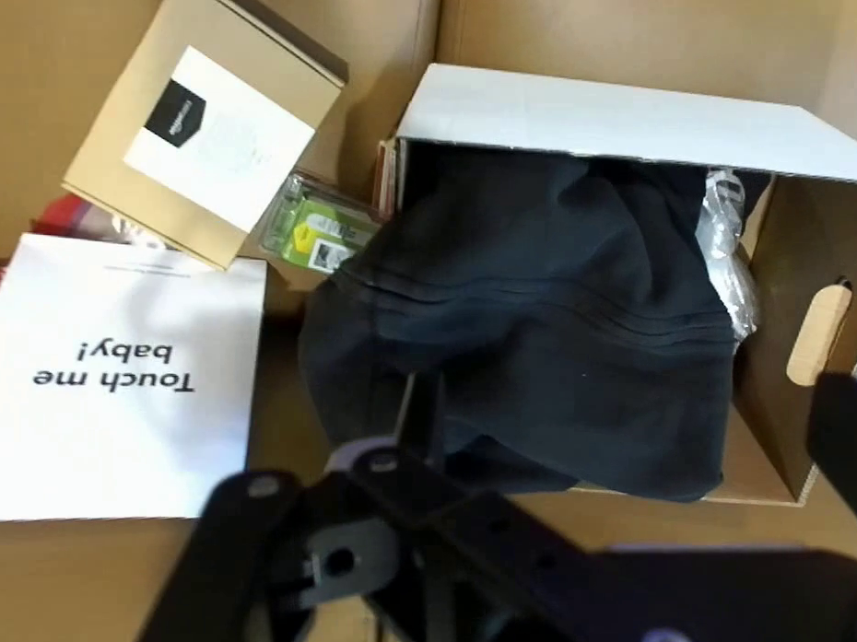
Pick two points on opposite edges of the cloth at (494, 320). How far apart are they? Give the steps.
Actual size ≈ 35.8 cm
Edge pixels: (307, 306), (731, 338)
Size in the image = √((731 − 307)² + (338 − 306)²) = 425 px
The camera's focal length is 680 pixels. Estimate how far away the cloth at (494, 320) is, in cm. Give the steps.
Distance = focal length × actual size ÷ size in the image = 680 × 35.8 ÷ 425 = 57.3 cm
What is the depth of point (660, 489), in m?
0.60
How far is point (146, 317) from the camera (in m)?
0.67
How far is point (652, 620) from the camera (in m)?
0.07
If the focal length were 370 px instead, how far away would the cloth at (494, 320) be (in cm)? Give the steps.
Distance = focal length × actual size ÷ size in the image = 370 × 35.8 ÷ 425 = 31.2 cm
